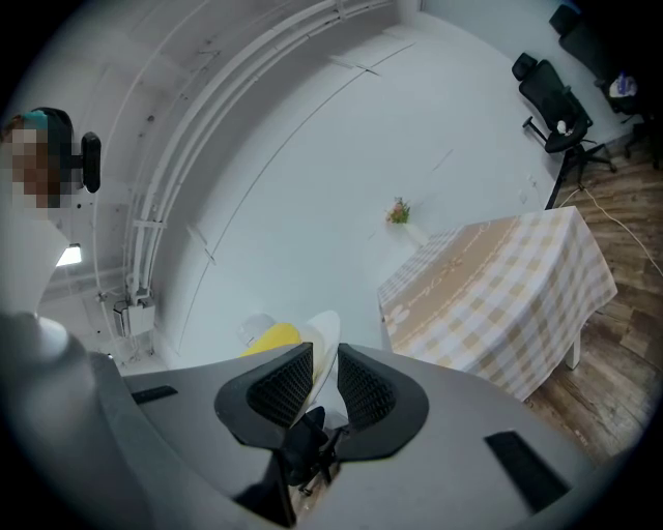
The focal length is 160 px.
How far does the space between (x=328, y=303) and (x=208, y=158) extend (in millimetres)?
2139

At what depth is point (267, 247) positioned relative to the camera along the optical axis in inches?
51.89

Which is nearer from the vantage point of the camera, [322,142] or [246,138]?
[322,142]

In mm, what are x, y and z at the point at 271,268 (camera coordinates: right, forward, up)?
(-505, 1337, -30)

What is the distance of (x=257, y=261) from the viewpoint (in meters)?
1.37

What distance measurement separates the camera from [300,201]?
1.19 m

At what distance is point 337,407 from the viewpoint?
3.958 ft

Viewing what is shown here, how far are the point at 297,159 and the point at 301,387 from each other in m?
1.45

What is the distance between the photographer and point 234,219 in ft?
4.52

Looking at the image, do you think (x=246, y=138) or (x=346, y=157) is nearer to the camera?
(x=346, y=157)

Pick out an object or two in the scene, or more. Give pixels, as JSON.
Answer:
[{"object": "table", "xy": [497, 291]}, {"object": "plate", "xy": [326, 336]}]

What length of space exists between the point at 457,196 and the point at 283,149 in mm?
1452

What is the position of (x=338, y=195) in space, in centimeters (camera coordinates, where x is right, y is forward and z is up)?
(6.7, 111.1, 52.4)

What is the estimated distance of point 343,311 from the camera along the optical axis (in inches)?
48.28

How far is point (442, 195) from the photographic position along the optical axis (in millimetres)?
926

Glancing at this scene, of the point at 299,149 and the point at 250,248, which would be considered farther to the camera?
the point at 250,248

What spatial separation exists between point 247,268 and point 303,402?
153.1 centimetres

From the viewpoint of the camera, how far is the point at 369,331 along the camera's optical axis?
1197mm
